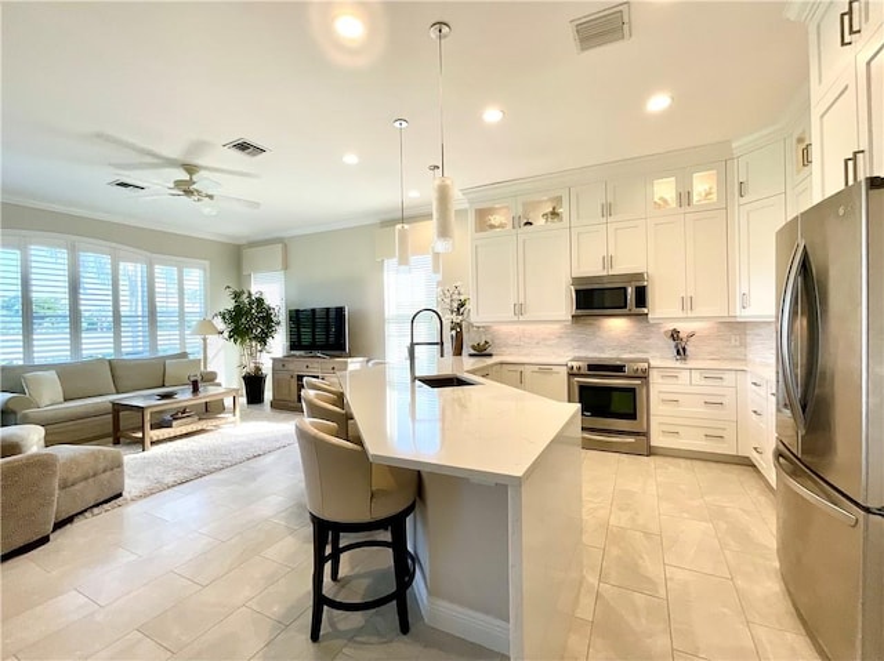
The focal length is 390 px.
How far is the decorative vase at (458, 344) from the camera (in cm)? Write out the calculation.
Opposite edges: (457, 328), (457, 356)
Physical size ≈ 36.8 cm
Size in pixels = 356 - 328 = 28 px
Depth = focal length · physical size / size in pixels = 390 · 36.8 / 28 = 512.6 cm
